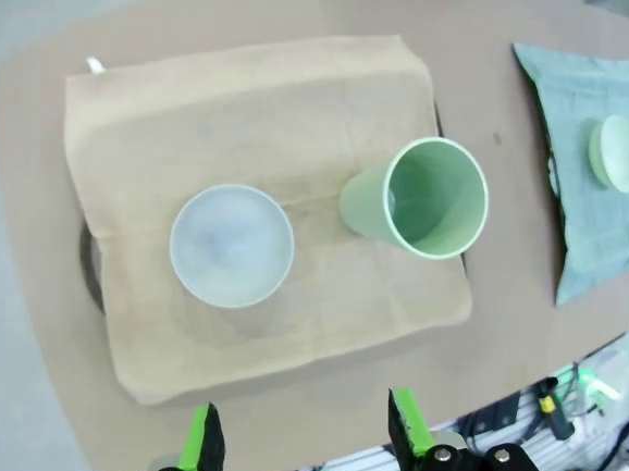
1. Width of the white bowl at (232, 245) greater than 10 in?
no
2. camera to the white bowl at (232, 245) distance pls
Along the camera's viewing axis, the white bowl at (232, 245) is 39.8 cm out.
